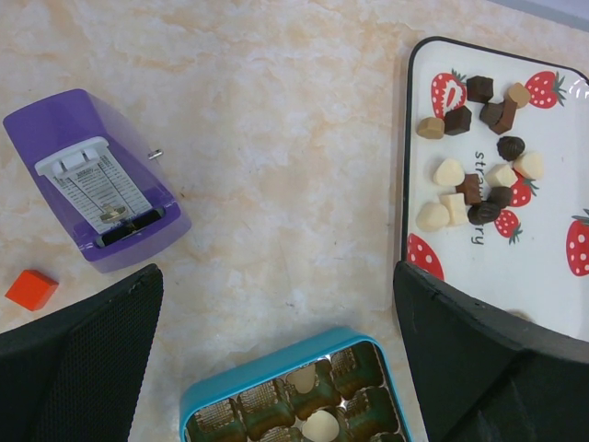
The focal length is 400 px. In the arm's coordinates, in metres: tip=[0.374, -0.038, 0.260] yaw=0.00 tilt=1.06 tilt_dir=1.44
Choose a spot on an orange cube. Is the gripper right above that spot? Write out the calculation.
Orange cube: pixel (31, 288)
Spot straight below the gripper: (219, 285)
Offset right in the picture ≈ -0.155 m
Offset up in the picture ≈ -0.005 m
Picture right, in the arm's axes = (cos(yaw), sin(yaw)) = (cos(0.00), sin(0.00)) = (1.000, 0.000)
Picture up, in the arm's axes = (-sin(yaw), cos(yaw)) = (0.000, 1.000)
Move = offset right × picture right + offset up × picture up = -0.155 × (1.000, 0.000) + (-0.005) × (0.000, 1.000) = (-0.155, -0.005) m
Target = tip + move = (0.374, -0.038) + (-0.155, -0.005) = (0.219, -0.043) m
Length of the move = √((-0.155)² + (-0.005)²) = 0.155 m
Lined up (within 0.02 m)? 0.155 ≥ 0.02, so no
